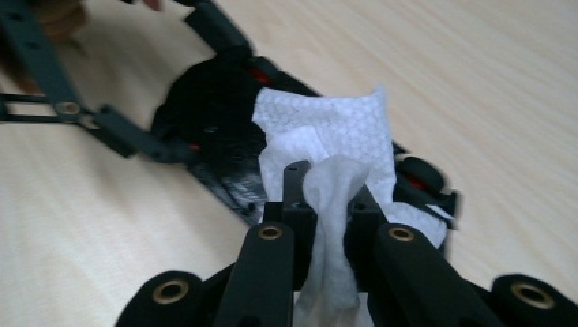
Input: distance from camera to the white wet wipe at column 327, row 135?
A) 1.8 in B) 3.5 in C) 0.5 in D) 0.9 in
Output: B)
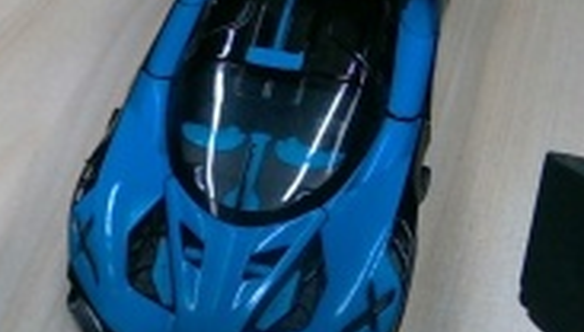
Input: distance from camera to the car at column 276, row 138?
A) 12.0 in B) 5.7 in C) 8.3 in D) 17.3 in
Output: B)
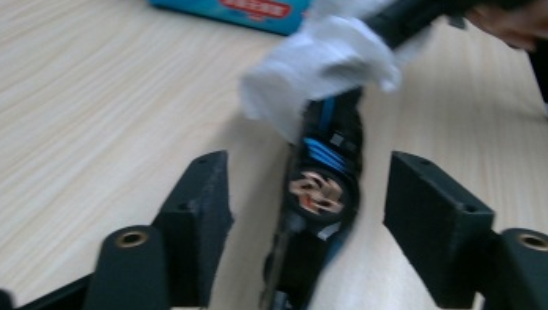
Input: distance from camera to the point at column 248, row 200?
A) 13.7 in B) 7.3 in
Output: B)
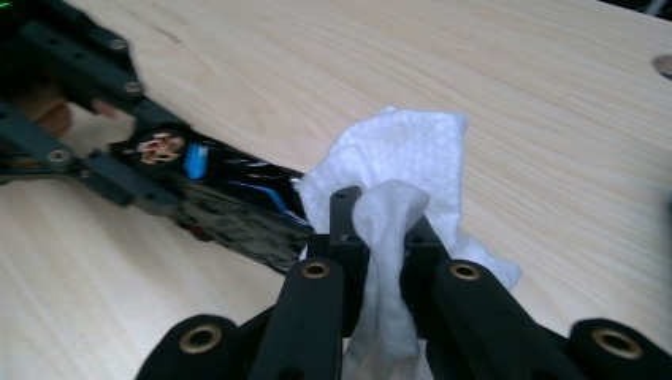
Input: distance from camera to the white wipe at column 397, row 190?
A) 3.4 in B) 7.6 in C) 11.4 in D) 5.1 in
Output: A)
